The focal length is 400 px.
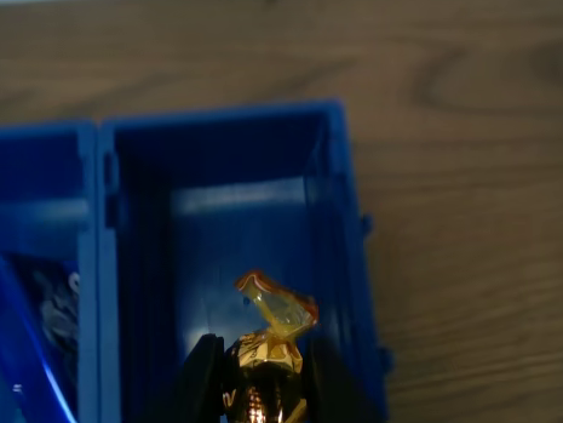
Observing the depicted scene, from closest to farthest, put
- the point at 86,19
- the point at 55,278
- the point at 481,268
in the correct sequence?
the point at 55,278, the point at 481,268, the point at 86,19

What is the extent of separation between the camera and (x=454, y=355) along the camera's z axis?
225 mm

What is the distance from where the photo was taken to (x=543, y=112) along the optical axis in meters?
0.267

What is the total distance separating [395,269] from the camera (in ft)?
0.769

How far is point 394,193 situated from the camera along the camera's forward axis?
246 mm

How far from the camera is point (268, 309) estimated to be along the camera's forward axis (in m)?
0.093

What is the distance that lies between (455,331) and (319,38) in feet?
0.672

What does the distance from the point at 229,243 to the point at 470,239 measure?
0.146 m

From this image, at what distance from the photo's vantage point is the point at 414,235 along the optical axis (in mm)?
240

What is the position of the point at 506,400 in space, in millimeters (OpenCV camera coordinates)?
(127, 106, 221)

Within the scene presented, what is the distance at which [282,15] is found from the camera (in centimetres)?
27.0

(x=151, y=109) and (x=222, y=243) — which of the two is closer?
(x=222, y=243)

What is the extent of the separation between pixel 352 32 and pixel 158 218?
182mm

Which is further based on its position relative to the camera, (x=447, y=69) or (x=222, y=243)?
(x=447, y=69)

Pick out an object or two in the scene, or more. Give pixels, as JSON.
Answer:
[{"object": "gold-wrapped candy", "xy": [274, 324]}]

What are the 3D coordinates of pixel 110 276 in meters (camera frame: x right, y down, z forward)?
(-0.061, 0.024, 0.141)

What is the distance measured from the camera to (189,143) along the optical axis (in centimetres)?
17.6

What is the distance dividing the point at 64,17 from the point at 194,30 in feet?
0.278
